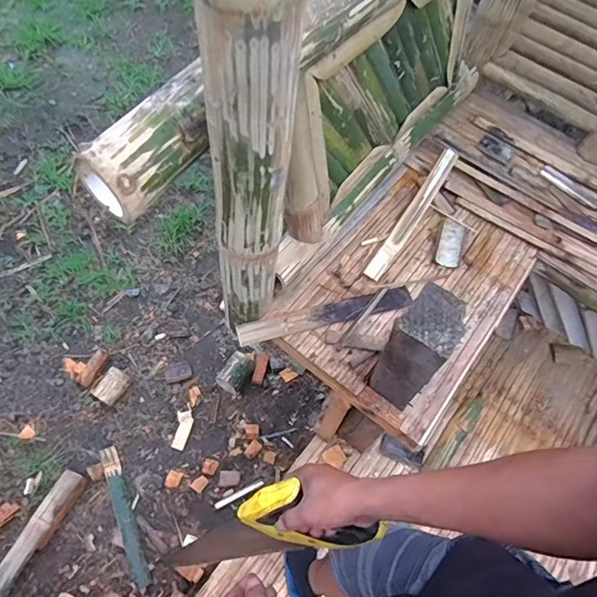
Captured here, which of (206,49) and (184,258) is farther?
(184,258)

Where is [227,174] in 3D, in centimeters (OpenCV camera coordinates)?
(-9.3, -16.4, 59.5)

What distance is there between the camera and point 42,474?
1.523 metres

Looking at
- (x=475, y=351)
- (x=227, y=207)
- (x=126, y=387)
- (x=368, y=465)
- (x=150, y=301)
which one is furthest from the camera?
(x=150, y=301)

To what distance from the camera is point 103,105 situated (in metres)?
2.531

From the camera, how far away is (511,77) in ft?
4.499

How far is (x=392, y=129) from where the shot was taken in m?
1.159

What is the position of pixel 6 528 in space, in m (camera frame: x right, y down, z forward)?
(-0.933, 0.734, 1.449)

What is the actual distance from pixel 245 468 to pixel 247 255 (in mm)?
1082

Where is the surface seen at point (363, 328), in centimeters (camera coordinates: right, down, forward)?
(14.6, 6.7, 101.2)

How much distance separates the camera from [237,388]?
1659 mm

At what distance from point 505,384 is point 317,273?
84.4 centimetres

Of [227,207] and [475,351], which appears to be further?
[475,351]

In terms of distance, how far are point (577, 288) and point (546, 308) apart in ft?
1.476

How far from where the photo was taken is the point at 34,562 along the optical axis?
1.403m

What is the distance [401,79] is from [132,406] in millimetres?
1389

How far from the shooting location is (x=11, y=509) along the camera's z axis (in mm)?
1470

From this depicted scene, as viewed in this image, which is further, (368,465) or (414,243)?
(368,465)

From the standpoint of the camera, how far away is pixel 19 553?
1.336 m

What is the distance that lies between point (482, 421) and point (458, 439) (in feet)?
0.354

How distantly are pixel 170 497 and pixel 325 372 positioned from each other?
0.909 m

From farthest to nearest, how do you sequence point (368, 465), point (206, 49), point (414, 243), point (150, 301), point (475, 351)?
point (150, 301) → point (368, 465) → point (414, 243) → point (475, 351) → point (206, 49)

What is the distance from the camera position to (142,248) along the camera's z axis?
2023mm
